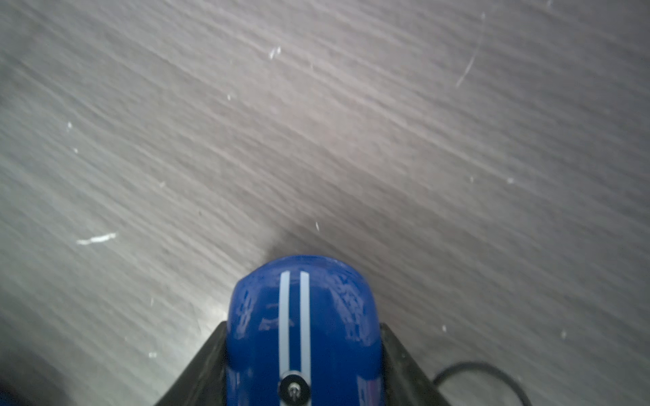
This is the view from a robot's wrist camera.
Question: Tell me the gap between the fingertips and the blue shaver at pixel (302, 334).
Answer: 1.1 in

